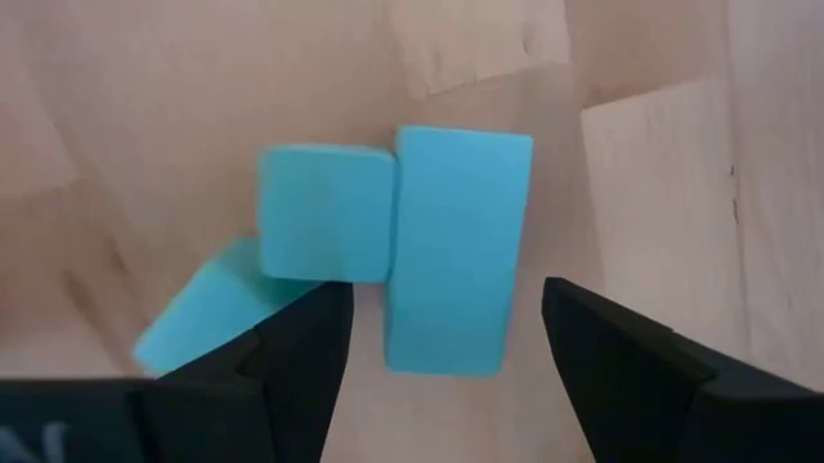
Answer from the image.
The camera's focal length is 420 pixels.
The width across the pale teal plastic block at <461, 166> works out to 27 mm.
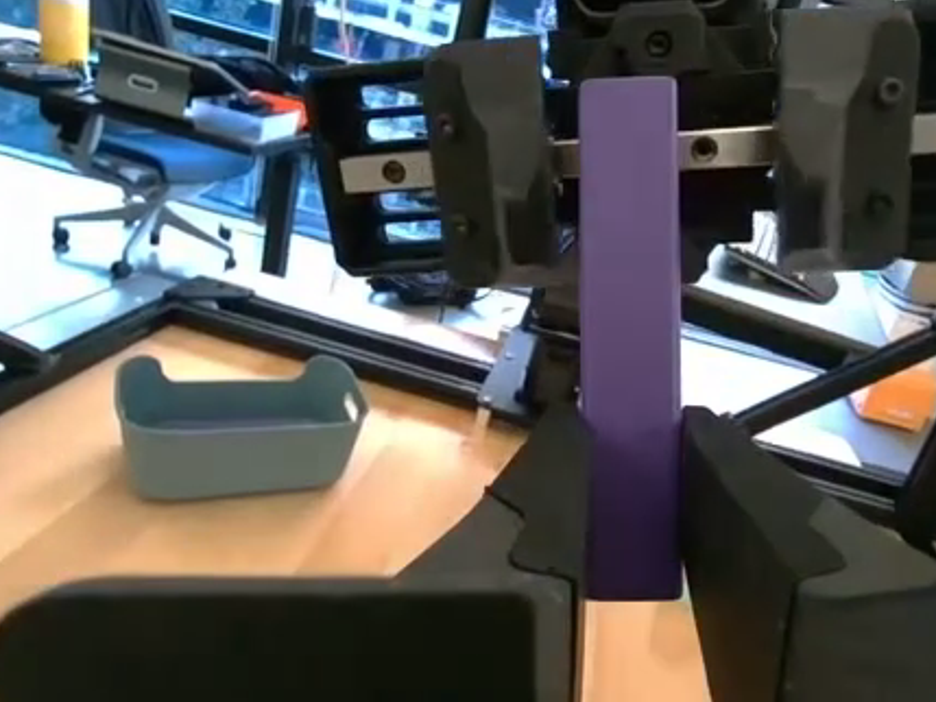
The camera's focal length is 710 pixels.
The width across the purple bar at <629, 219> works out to 14 mm.
